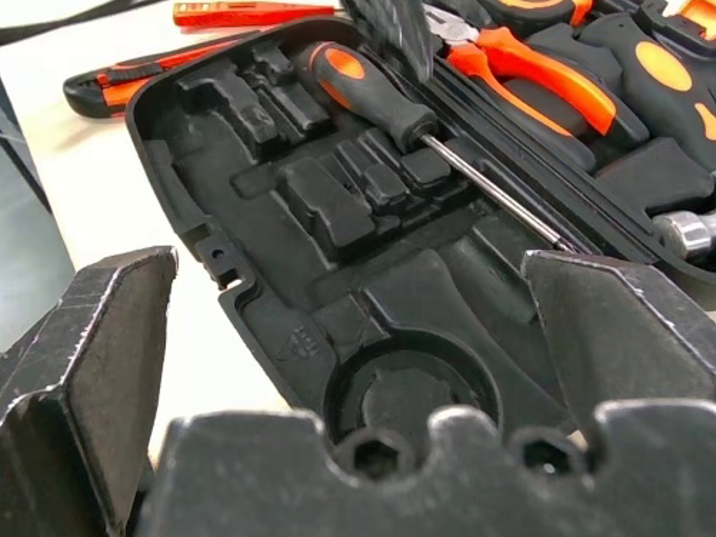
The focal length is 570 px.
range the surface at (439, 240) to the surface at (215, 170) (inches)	4.5
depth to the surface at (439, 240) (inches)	9.8
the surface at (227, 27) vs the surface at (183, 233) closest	surface at (183, 233)
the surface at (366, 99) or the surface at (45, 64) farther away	surface at (45, 64)
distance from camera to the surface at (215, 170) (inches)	10.7
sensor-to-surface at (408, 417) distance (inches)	7.9
